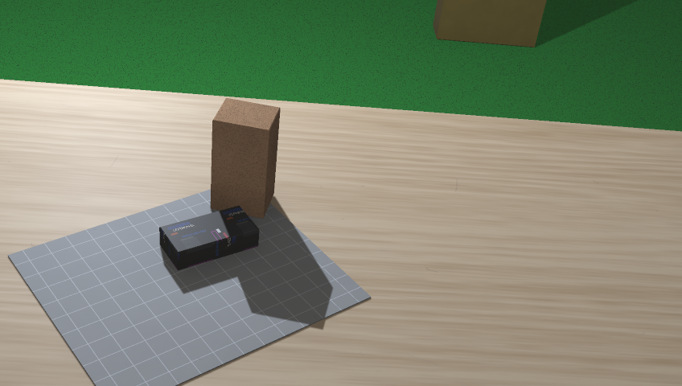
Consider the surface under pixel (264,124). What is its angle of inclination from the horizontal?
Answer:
0°.
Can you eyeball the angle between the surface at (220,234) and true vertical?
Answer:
89°.
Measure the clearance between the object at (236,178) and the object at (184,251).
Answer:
0.013 meters.
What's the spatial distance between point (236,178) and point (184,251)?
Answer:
0.103 meters.
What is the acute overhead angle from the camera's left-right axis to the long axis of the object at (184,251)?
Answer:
32°.
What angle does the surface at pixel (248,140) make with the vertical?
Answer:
0°.
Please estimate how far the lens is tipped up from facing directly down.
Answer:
55°.
